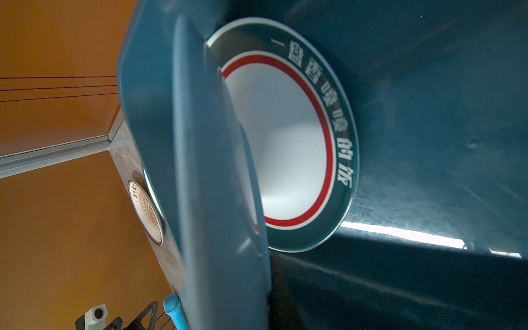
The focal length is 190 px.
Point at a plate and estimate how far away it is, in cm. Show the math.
Pixel: (288, 98)
Edges: (261, 18), (328, 237)
Apparent size = sqrt((328 - 261)^2 + (237 - 18)^2) = 229 px
Physical size: about 14.1 cm
Depth = focal length * physical size / apparent size = 190 * 14.1 / 229 = 11.7 cm
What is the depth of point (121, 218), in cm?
63.8
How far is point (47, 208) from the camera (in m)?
0.534
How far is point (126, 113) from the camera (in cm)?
18.4
